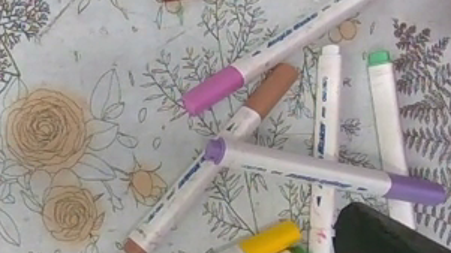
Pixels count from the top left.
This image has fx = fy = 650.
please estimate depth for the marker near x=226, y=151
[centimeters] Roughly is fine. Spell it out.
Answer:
Thirty centimetres
